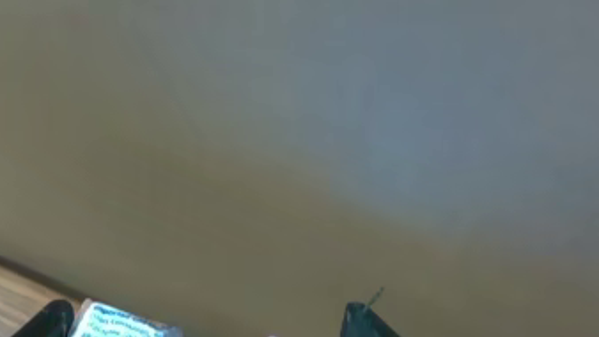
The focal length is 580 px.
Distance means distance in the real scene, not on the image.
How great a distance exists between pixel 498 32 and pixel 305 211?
85 mm

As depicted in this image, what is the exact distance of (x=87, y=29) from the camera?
16.6 centimetres

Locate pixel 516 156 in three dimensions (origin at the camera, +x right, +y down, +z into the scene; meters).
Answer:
(0.053, -0.003, 0.153)

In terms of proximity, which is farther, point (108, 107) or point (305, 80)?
point (108, 107)

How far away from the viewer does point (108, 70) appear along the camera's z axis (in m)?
0.17

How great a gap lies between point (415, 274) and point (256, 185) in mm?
58

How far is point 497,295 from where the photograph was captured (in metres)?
0.19

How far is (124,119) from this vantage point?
0.19 meters

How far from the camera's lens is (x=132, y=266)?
25.0 centimetres

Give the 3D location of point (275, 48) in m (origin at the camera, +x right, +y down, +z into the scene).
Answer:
(-0.007, -0.032, 0.151)

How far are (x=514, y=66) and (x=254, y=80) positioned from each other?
6.5 centimetres

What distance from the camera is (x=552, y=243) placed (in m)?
0.17

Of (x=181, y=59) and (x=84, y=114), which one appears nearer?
(x=181, y=59)

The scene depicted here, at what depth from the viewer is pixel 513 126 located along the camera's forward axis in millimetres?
147

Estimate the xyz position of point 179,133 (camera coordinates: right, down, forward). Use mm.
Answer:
(-39, -11, 184)

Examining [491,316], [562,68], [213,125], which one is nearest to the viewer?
[562,68]

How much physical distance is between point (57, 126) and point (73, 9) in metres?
0.06

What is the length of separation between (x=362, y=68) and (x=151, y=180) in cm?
9.5

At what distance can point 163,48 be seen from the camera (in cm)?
16.2

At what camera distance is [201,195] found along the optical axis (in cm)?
20.3

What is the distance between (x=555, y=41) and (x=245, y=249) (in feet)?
0.42

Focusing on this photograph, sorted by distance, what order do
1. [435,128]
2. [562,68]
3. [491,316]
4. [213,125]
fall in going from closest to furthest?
[562,68] < [435,128] < [213,125] < [491,316]

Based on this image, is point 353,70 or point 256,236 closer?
point 353,70
